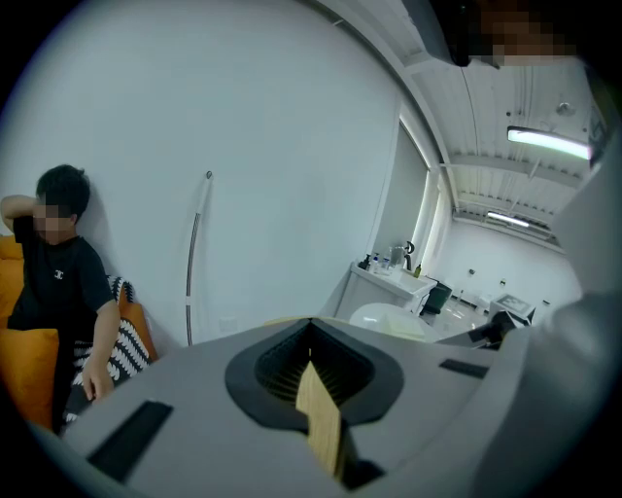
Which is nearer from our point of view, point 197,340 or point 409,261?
point 197,340

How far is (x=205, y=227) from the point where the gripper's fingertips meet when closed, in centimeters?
59.9

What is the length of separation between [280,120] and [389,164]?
934 millimetres

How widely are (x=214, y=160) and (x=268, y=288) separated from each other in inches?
25.05

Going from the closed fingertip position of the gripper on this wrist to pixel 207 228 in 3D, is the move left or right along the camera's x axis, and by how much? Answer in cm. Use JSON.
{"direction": "left", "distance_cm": 42.1}

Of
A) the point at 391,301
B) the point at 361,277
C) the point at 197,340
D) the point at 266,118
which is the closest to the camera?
the point at 266,118

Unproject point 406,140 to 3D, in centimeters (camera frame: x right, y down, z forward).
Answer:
(116.4, -133.5, 136.6)

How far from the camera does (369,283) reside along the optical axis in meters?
0.925

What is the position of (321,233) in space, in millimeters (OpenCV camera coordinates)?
(56, -89, 833)

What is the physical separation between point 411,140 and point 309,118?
1.741m

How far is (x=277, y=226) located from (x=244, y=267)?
0.249 meters

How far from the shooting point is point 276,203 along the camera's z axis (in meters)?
0.645

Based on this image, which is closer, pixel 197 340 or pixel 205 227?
pixel 205 227

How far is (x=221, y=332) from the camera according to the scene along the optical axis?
644 mm

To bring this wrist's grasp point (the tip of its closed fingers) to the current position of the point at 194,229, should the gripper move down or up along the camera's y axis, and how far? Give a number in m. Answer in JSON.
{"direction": "up", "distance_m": 0.130}

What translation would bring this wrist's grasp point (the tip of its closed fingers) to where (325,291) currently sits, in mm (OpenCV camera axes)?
(86, 233, 874)

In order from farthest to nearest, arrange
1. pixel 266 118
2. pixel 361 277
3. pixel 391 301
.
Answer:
1. pixel 361 277
2. pixel 391 301
3. pixel 266 118

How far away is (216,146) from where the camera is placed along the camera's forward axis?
0.437 m

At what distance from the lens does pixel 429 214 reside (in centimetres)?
205.8

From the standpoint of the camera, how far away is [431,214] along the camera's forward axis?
7.345ft

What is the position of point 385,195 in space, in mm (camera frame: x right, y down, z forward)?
(605, -439, 1091)

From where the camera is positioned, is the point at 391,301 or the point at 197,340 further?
the point at 391,301

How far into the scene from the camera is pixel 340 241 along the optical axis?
93.8 cm

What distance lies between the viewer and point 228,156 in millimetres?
477

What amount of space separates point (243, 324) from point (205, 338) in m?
0.221

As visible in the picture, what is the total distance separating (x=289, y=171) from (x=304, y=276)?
1.872ft

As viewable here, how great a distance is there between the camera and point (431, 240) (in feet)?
8.731
